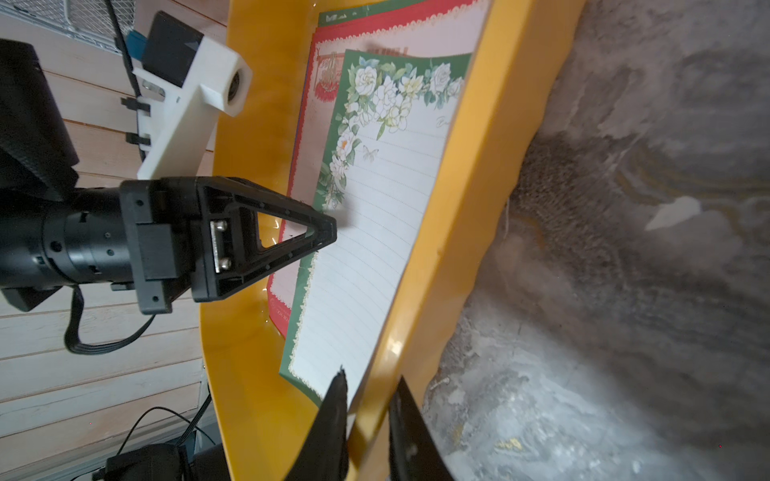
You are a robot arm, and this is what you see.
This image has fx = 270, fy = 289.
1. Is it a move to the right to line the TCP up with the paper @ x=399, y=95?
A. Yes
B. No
A
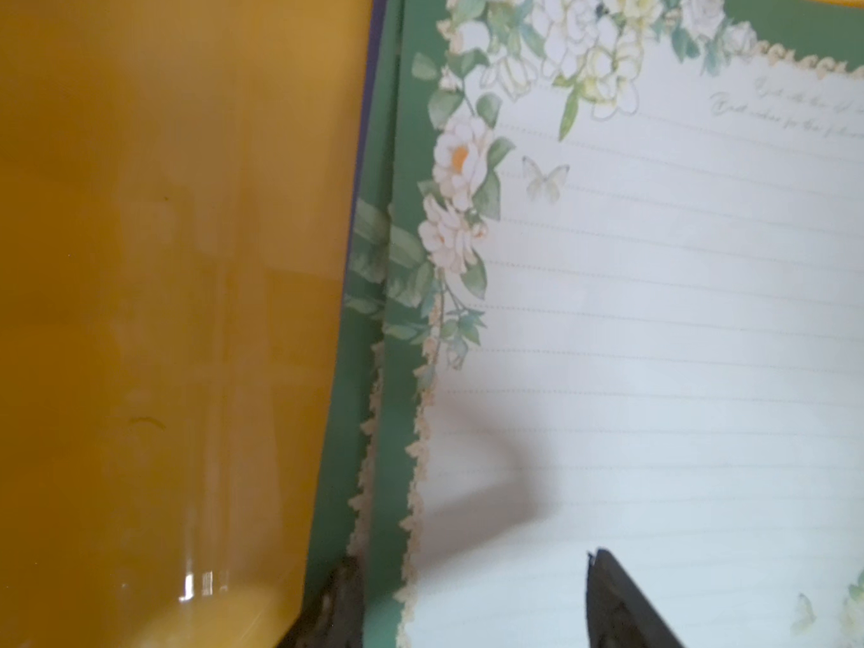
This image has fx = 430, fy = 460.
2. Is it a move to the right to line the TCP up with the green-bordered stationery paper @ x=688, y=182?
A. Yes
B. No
A
